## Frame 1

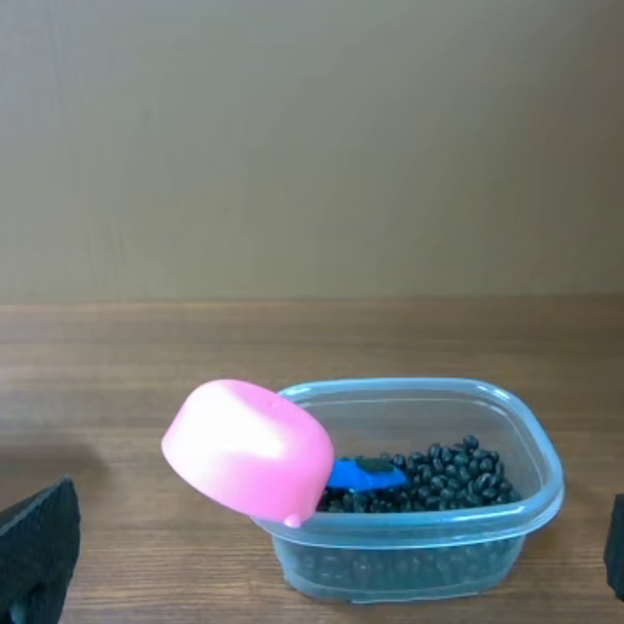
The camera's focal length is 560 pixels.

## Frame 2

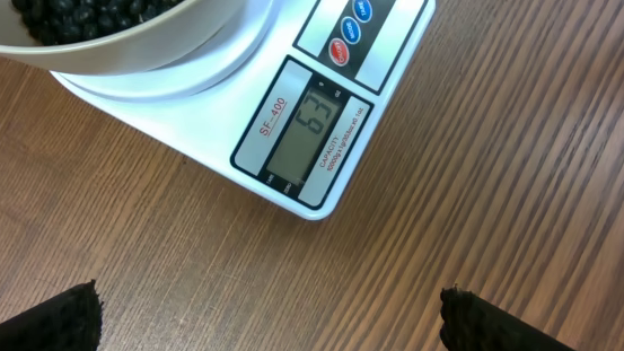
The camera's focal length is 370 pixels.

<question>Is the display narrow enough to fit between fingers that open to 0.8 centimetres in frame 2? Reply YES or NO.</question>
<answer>NO</answer>
